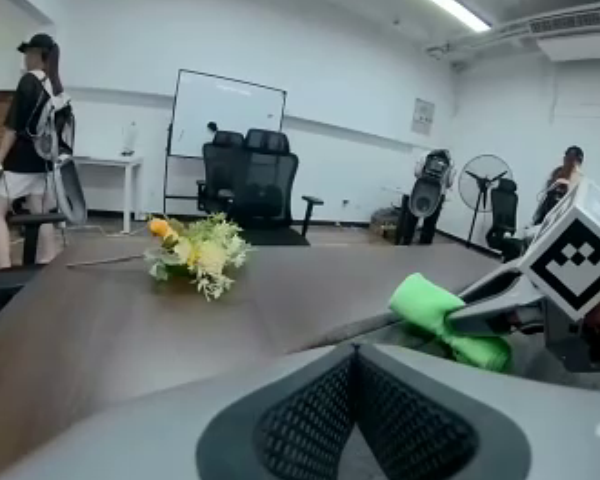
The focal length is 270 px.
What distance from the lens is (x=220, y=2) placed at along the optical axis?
2.460 metres

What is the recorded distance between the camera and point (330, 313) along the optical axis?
0.435 metres

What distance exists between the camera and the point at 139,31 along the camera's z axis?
2343mm

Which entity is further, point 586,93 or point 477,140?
point 477,140

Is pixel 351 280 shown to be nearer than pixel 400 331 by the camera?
No

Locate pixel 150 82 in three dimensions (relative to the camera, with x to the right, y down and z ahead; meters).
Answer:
(-1.688, -1.647, 2.596)

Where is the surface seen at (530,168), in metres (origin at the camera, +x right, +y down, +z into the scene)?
(3.012, -0.917, 2.761)

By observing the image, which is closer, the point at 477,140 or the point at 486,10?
the point at 486,10

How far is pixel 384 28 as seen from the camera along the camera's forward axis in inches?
120.87

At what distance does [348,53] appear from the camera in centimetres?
308.0

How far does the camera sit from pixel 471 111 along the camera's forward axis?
3.554m

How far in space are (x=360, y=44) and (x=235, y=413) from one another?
4.090 metres

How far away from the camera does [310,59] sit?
9.777ft

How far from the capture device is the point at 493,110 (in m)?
3.192

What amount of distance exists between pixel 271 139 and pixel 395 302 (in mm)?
1905

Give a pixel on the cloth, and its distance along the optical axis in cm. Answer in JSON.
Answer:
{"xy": [420, 300], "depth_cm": 27.9}

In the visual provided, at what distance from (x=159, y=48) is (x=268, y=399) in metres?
3.549

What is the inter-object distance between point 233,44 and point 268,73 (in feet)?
1.707
